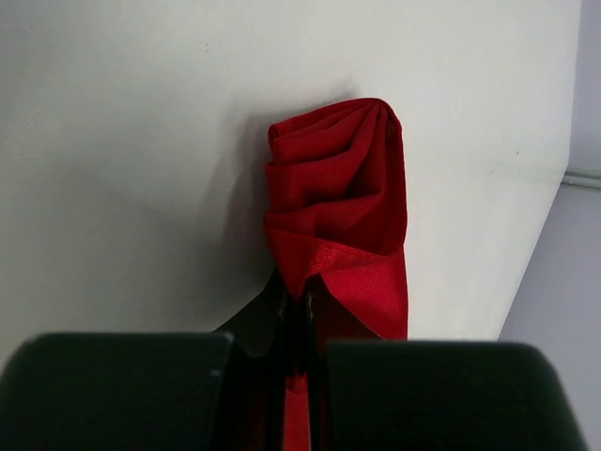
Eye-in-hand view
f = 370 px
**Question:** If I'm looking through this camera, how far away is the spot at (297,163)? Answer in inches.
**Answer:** ~4.7 in

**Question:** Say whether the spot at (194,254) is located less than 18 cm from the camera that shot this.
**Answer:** yes

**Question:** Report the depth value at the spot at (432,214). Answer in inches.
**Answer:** ~9.9 in

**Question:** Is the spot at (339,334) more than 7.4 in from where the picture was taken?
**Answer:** no

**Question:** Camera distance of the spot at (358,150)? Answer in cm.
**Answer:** ~13.5 cm

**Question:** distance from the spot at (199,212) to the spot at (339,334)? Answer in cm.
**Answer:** ~6.0 cm

